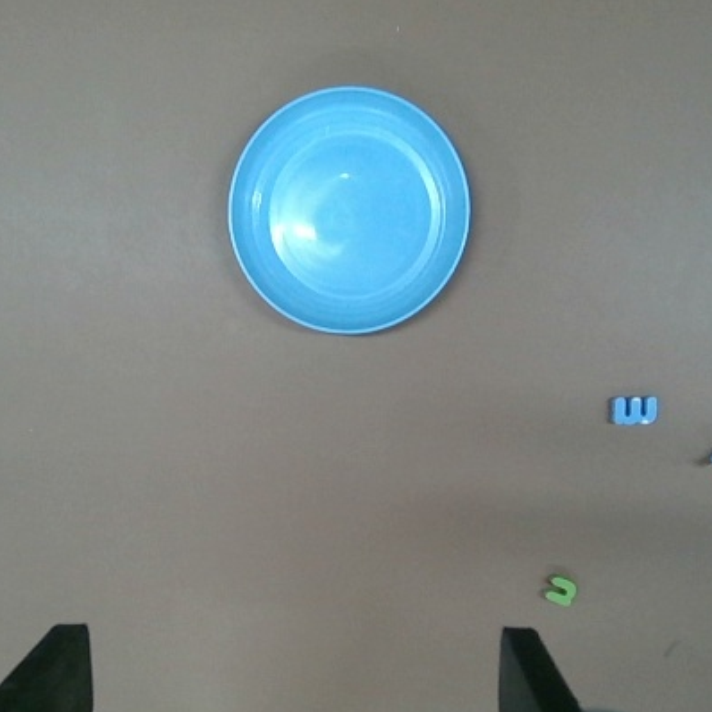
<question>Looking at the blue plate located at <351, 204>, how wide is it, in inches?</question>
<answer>7.9 inches.</answer>
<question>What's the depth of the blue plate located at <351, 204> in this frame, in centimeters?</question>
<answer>58.9 centimeters.</answer>
